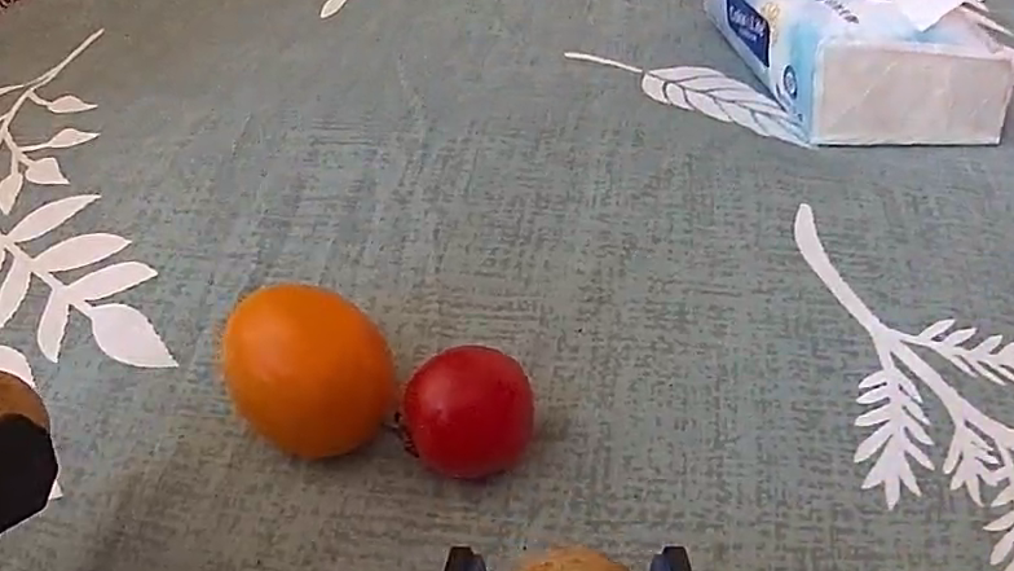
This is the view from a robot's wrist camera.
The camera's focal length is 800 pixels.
The picture puts the tomato @ <472, 399> at a depth of 6.6 in.
In reality, the tomato @ <472, 399> is 1.1 in wide.
